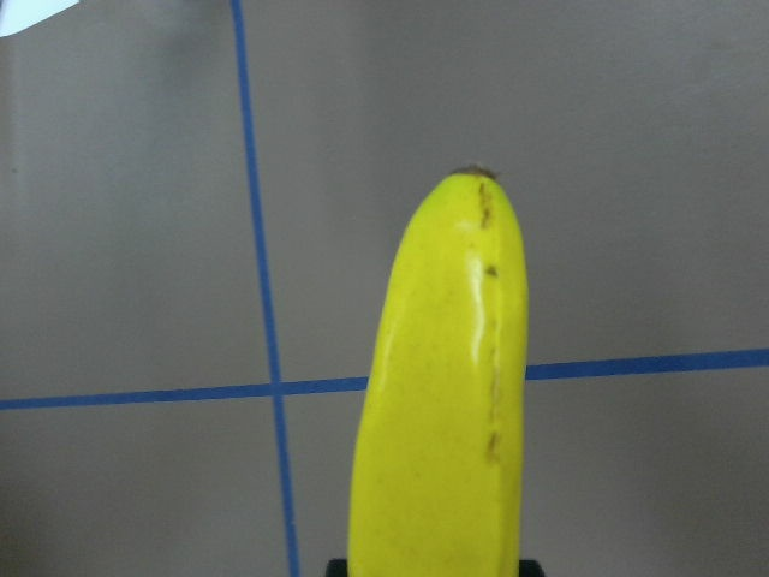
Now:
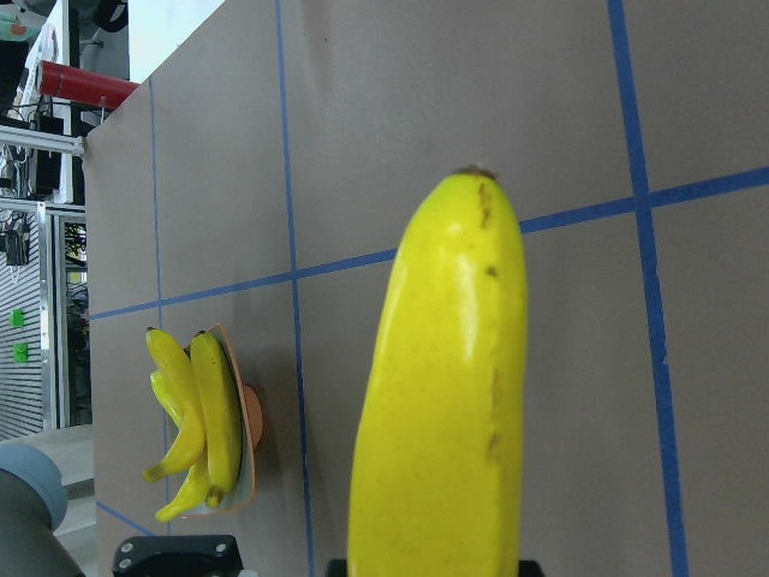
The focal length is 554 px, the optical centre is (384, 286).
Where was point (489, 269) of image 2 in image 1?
moved
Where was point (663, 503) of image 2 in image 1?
out of view
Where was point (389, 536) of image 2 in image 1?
moved
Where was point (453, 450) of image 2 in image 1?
moved
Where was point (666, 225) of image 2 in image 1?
hidden
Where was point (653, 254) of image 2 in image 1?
hidden
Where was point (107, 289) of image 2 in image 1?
out of view
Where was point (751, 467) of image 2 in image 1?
out of view
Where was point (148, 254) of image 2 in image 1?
out of view
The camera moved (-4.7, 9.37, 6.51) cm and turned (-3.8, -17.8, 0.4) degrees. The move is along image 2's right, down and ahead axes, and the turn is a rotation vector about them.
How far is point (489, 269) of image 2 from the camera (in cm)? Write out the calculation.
In image 1: it moved, so can't triangulate
Depth by eye ~ 12.0 cm
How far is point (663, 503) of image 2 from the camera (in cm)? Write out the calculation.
In image 1: out of view, so can't triangulate
Depth by eye ~ 35.0 cm
